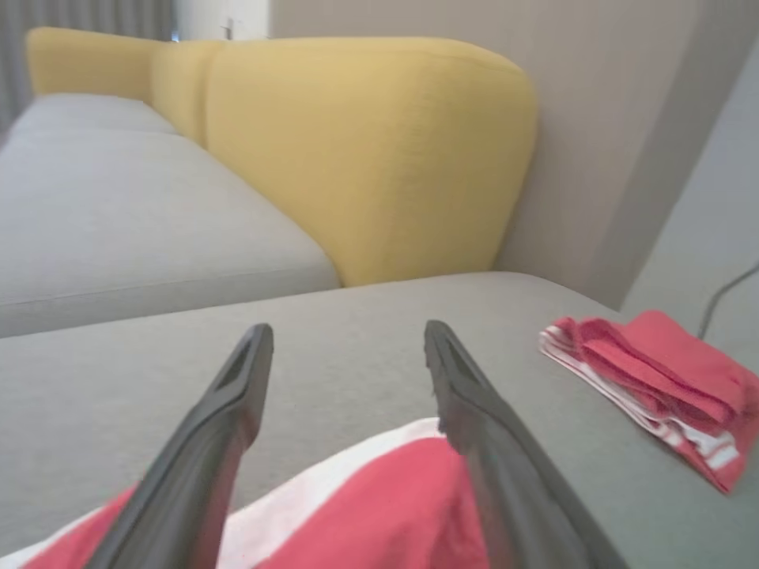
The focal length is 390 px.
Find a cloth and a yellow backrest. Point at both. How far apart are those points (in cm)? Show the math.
Cloth: at (688, 393), depth ~ 30.0 cm
Yellow backrest: at (371, 127), depth ~ 59.2 cm
Gap across the image ~ 41.5 cm
Depth gap = 59.2 - 30.0 = 29.2 cm
Straight-line distance = sqrt(gap across the image**2 + depth gap**2) = sqrt(41.5**2 + 29.2**2) = 50.7 cm
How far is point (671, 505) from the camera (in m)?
0.255
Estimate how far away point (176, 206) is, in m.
0.651
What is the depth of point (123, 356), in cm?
30.5
